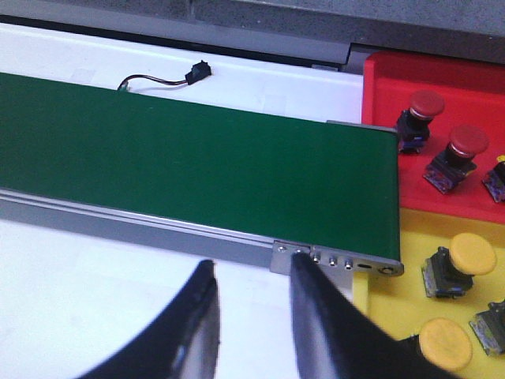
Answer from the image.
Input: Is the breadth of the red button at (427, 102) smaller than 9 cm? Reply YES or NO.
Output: YES
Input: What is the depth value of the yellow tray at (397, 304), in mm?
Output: Somewhere near 382 mm.
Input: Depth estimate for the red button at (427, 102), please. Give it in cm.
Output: 42.9 cm from the camera.
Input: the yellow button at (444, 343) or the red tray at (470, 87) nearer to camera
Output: The yellow button is nearer.
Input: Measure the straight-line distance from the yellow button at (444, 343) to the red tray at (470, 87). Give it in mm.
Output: roughly 392 mm
